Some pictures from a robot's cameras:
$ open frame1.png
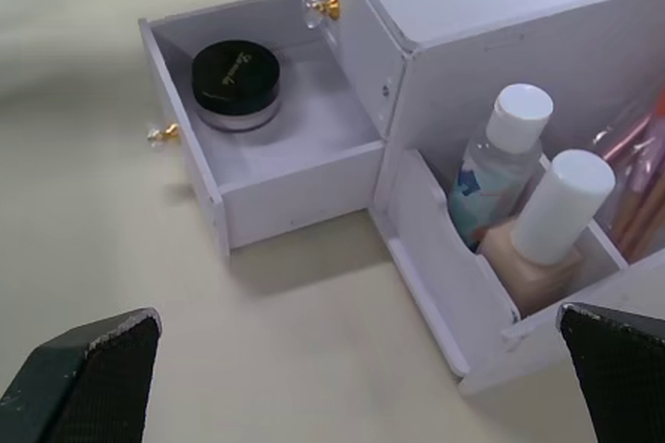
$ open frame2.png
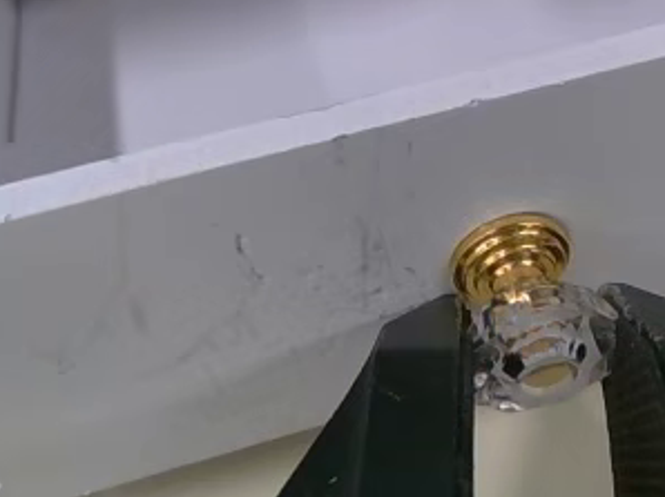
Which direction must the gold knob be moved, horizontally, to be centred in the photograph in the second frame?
left
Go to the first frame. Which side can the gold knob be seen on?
left
